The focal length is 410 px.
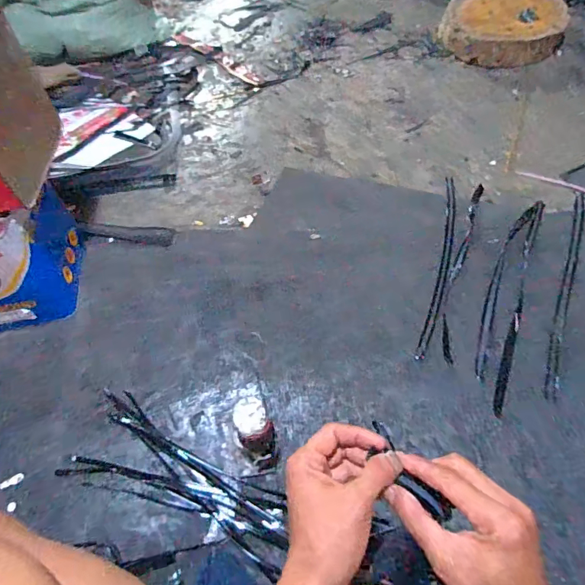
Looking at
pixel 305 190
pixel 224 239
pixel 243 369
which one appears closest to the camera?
pixel 243 369

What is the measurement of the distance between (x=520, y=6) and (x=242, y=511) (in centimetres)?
148.4

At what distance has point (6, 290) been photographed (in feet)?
2.204

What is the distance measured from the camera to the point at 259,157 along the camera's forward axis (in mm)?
1084

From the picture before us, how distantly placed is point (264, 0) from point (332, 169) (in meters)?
1.019

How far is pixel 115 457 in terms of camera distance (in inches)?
26.84

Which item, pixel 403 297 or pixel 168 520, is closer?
pixel 168 520

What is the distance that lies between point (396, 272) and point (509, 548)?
0.579 metres

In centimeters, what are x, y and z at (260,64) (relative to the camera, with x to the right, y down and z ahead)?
(-11.3, -79.3, 131.2)

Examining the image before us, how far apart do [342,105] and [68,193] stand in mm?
798

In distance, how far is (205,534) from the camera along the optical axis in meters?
0.645

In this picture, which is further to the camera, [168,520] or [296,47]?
[296,47]

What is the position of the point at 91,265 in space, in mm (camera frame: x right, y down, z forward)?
(-432, -63, 836)

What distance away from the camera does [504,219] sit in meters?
0.896

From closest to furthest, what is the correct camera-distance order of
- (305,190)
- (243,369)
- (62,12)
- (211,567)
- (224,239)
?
(211,567) < (243,369) < (224,239) < (305,190) < (62,12)

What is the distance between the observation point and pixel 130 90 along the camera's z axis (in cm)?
121.7

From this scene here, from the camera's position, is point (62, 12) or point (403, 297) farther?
point (62, 12)

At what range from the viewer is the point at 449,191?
96.4 cm

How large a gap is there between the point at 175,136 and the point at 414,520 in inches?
41.77

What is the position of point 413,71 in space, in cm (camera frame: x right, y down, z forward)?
(37.5, -69.8, 122.7)

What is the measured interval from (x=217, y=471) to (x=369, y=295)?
42.4 cm

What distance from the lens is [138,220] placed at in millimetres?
905

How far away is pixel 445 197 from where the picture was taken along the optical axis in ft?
3.086
